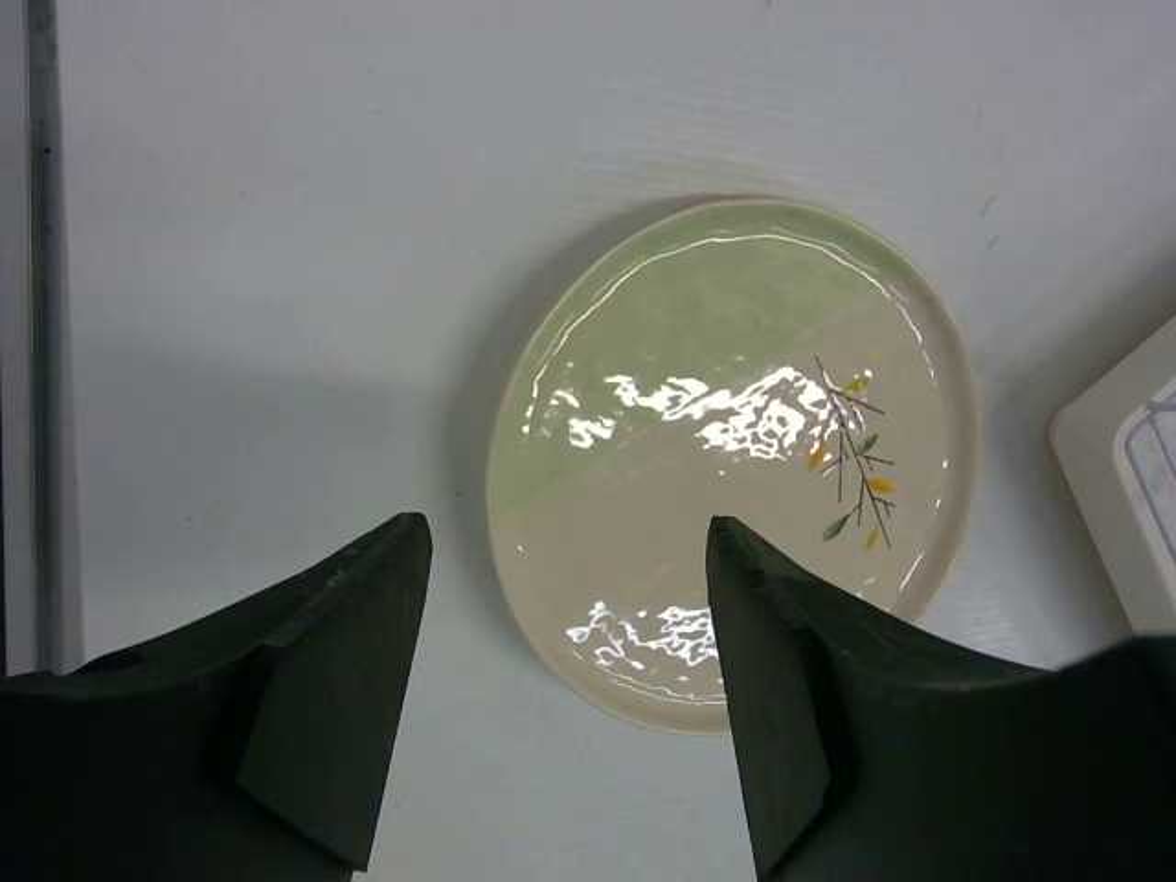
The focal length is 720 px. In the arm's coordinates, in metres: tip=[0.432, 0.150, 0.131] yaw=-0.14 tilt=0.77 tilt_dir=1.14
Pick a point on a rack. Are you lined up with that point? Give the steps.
Rack: at (1119, 480)
Where the gripper would land if lowered straight down: (496, 452)
Error right in the picture ≈ 0.254 m
Error up in the picture ≈ -0.019 m
Picture right, in the arm's axes = (cos(yaw), sin(yaw)) = (cos(-0.14), sin(-0.14)) = (0.990, -0.140)
Picture up, in the arm's axes = (-sin(yaw), cos(yaw)) = (0.140, 0.990)
Move = error right · picture right + error up · picture up = 0.254 · (0.990, -0.140) + (-0.019) · (0.140, 0.990) = (0.249, -0.054) m
Goal = tip + move = (0.432, 0.150) + (0.249, -0.054) = (0.681, 0.096) m
Length of the move = √(0.249² + (-0.054)²) = 0.255 m
Lined up (within 0.02 m)? 0.255 ≥ 0.02, so no
